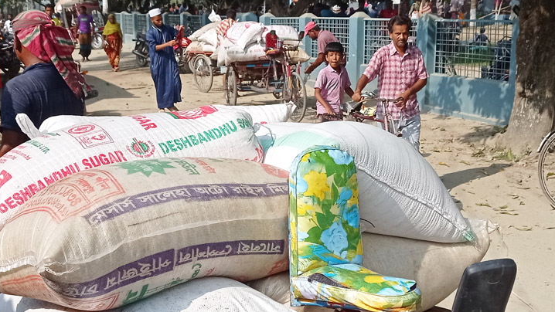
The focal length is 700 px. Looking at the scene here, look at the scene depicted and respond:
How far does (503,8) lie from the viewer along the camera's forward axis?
27857 mm

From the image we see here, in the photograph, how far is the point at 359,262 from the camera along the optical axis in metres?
2.23

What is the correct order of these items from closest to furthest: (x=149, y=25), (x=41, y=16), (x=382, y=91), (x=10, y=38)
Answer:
(x=41, y=16), (x=382, y=91), (x=10, y=38), (x=149, y=25)

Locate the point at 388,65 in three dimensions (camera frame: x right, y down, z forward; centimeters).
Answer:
(101, -82, 640)

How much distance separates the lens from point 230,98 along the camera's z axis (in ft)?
42.6

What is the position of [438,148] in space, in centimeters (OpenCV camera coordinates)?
(211, -9, 923)

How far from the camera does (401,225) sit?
8.33ft

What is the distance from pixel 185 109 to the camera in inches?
484

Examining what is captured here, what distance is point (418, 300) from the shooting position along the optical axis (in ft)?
6.44

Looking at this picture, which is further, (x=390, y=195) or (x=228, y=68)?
(x=228, y=68)

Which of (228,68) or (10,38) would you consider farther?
(10,38)

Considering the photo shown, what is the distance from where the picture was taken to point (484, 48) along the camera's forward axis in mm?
10559

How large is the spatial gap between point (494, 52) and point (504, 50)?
0.25 m

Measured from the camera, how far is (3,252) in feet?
6.71

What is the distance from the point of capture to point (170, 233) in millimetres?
2023

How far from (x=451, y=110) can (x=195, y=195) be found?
970 cm

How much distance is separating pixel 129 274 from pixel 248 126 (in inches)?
36.6

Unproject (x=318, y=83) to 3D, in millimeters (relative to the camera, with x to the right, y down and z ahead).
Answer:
(404, -728, 7005)

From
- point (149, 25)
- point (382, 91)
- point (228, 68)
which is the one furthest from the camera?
point (149, 25)

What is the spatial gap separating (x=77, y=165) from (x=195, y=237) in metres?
0.61

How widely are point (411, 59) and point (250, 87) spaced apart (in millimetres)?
6479

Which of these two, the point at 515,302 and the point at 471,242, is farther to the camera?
the point at 515,302

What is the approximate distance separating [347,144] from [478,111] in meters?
8.70
